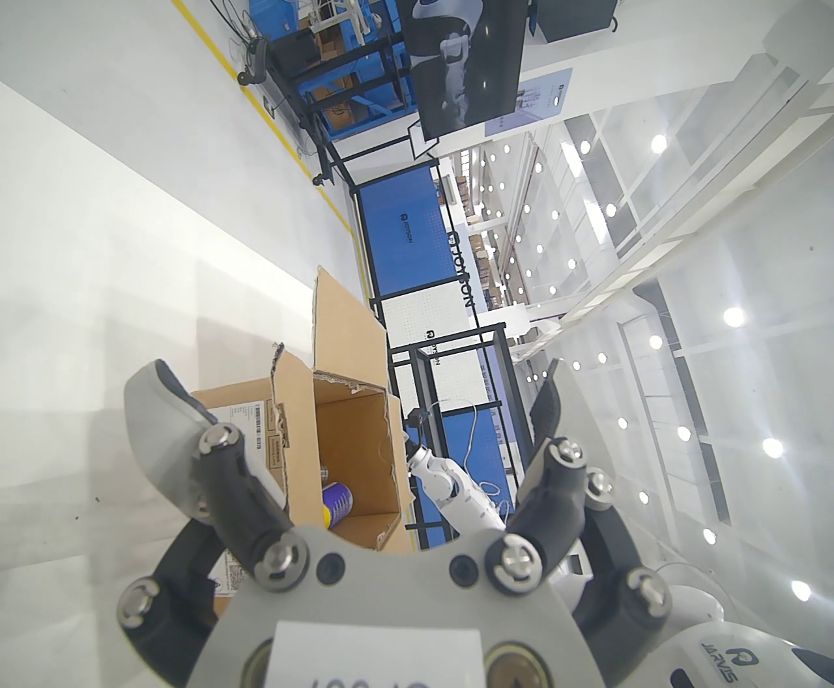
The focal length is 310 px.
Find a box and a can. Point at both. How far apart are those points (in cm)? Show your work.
Box: at (334, 414), depth ~ 61.6 cm
Can: at (337, 498), depth ~ 52.3 cm
Difference in the image plane ~ 12.5 cm
Depth difference = 61.6 - 52.3 = 9.3 cm
Distance = sqrt(difference in the image plane**2 + depth difference**2) = sqrt(12.5**2 + 9.3**2) = 15.6 cm
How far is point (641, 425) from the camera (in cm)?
541.7
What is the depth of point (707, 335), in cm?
407.4
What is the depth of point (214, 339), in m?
0.416
